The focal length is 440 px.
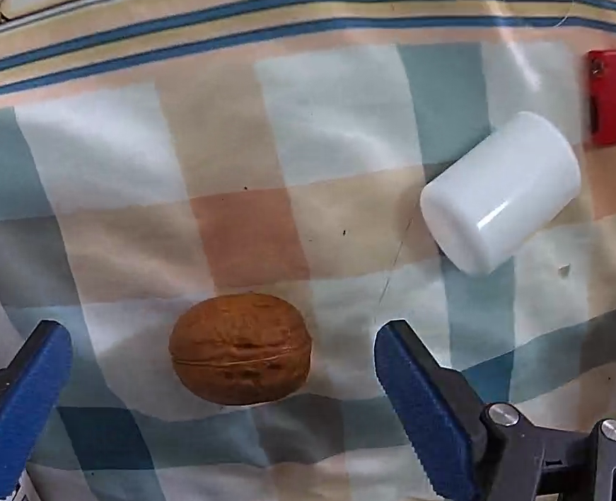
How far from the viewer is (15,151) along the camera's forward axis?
108 millimetres

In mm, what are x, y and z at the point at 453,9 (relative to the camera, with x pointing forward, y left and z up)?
(112, -48, 70)

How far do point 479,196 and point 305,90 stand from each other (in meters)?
0.056

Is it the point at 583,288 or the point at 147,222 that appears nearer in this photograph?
the point at 147,222

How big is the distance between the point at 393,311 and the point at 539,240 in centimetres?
6.1

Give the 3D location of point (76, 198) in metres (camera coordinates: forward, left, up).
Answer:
(0.115, 0.068, 0.015)

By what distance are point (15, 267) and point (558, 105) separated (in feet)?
0.626

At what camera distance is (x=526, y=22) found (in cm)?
11.6

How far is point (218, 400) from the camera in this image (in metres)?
0.118

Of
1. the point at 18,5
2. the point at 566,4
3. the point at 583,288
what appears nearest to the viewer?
the point at 18,5

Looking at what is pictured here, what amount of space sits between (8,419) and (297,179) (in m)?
0.096

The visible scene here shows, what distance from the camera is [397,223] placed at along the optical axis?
131 millimetres

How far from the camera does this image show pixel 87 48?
0.103m

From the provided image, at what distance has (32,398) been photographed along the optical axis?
0.252 feet

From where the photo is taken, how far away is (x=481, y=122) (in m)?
0.126

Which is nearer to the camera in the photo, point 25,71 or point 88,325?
point 25,71

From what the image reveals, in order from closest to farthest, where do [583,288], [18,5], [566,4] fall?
[18,5] < [566,4] < [583,288]

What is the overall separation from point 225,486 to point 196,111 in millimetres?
134

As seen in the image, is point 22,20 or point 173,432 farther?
point 173,432

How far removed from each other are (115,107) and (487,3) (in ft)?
0.390

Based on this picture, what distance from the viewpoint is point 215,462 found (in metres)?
0.144

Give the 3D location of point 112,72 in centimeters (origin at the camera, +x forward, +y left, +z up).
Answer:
(10.7, 5.5, 5.1)

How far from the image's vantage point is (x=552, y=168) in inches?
4.30
